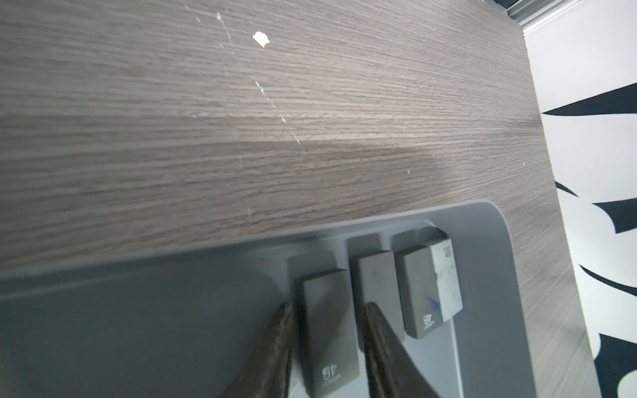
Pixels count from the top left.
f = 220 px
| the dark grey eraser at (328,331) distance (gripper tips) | 0.5 centimetres |
